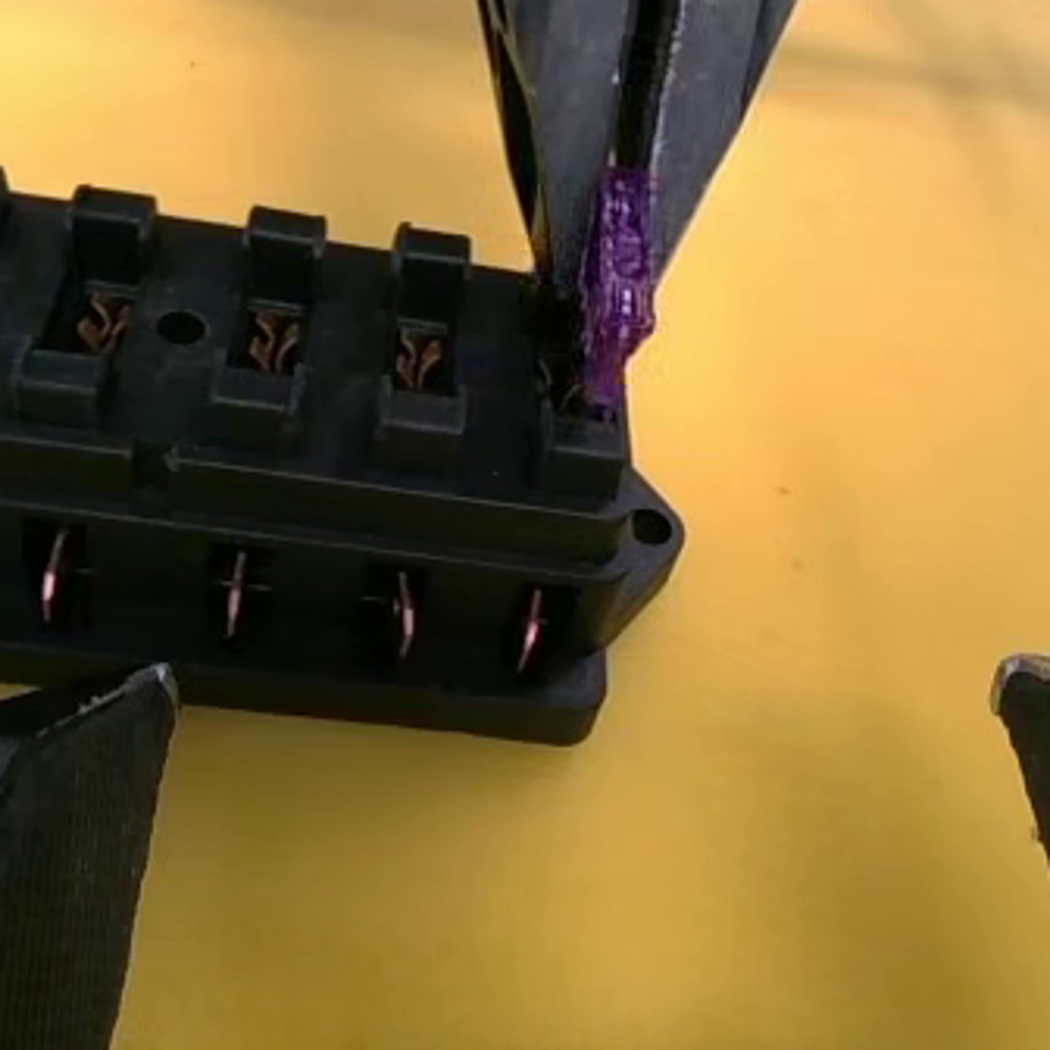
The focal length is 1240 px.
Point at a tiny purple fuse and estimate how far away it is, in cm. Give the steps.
Position in the image: (617, 273)
Edges: (618, 170), (618, 410)
Apparent size = 410 - 170 = 240 px
Real size ≈ 2.1 cm
Depth = focal length × real size / apparent size = 1240 × 2.1 / 240 = 10.8 cm
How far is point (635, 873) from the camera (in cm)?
11.7
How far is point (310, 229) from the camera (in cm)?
12.1
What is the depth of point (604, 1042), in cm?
10.7
